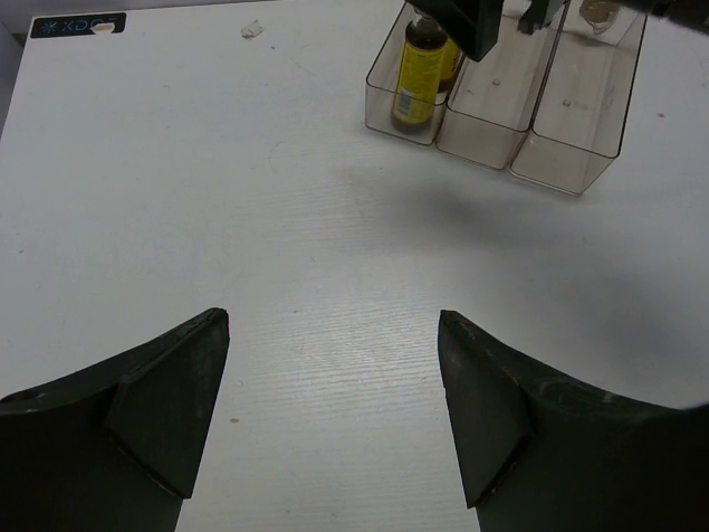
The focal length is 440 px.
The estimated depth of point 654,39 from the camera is 52.1 centimetres.
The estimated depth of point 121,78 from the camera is 49.0 centimetres.
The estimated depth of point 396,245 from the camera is 41.1 centimetres.
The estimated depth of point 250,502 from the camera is 32.5 centimetres.
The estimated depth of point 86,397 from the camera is 7.1 centimetres.
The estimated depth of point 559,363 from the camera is 36.9 centimetres.
